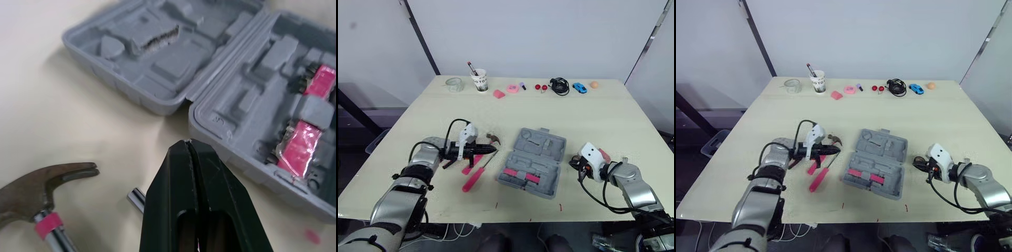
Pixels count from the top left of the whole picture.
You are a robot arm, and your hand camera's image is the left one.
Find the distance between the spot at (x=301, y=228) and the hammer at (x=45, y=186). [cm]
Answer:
roughly 15.7 centimetres
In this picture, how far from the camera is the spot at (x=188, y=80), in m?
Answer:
Looks like 0.180 metres.
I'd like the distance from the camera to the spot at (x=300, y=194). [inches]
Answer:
Looks like 4.8 inches.
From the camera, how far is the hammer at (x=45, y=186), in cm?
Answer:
The hammer at (x=45, y=186) sits about 11.8 centimetres away.
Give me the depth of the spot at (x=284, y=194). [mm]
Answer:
Looks like 131 millimetres.
